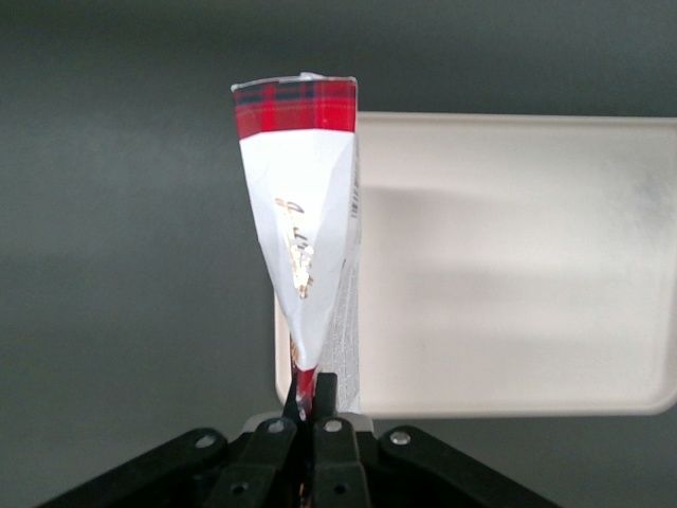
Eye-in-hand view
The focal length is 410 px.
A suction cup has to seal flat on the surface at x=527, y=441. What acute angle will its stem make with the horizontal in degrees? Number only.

90

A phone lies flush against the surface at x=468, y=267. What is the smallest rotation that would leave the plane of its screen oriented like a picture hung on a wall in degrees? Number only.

90

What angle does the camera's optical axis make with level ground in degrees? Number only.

84

